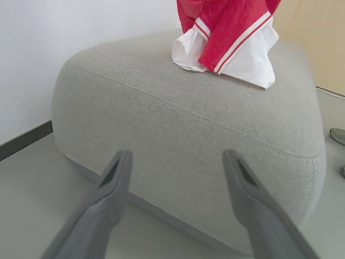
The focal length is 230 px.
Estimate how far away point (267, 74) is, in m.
0.406
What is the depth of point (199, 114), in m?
0.367
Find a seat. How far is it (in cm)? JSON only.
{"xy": [183, 115], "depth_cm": 37.1}
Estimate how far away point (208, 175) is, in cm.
36.8
